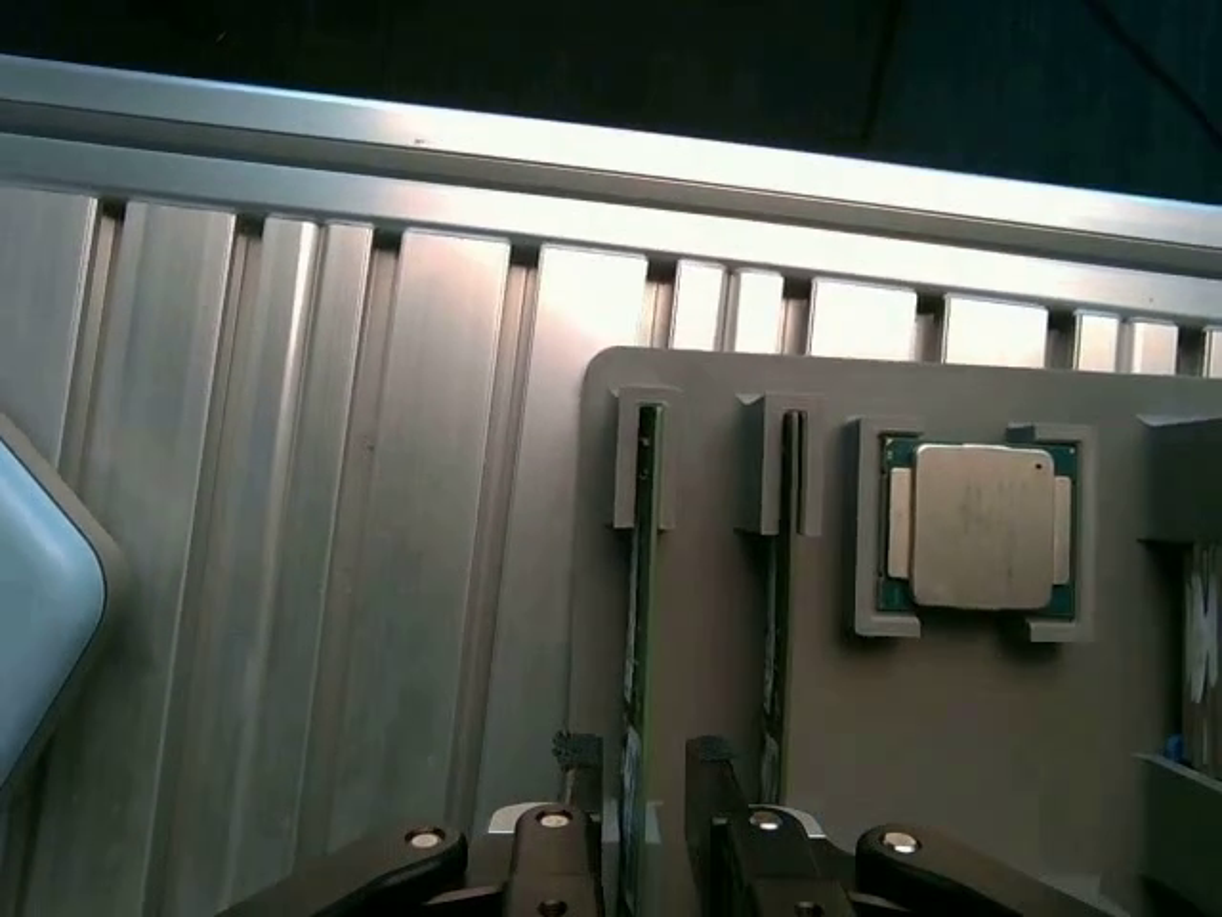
- What depth would a depth sensor at the camera report for the square silver processor socket?
[A] 125 millimetres
[B] 51 millimetres
[C] 195 millimetres
[D] 80 millimetres
- C
- Please work out how wide the square silver processor socket is.
[A] 97 millimetres
[B] 38 millimetres
[C] 61 millimetres
[D] 24 millimetres
- B
